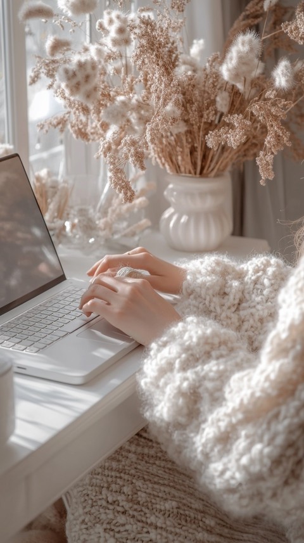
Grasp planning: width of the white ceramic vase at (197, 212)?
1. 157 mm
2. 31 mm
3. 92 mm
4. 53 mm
1. 157 mm
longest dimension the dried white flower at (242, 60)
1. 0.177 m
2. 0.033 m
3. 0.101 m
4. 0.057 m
3. 0.101 m
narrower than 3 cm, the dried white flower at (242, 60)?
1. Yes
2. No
2. No
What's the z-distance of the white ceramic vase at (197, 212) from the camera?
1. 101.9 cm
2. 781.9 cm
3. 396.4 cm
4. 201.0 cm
4. 201.0 cm
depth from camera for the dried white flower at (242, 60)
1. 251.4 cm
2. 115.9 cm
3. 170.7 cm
3. 170.7 cm
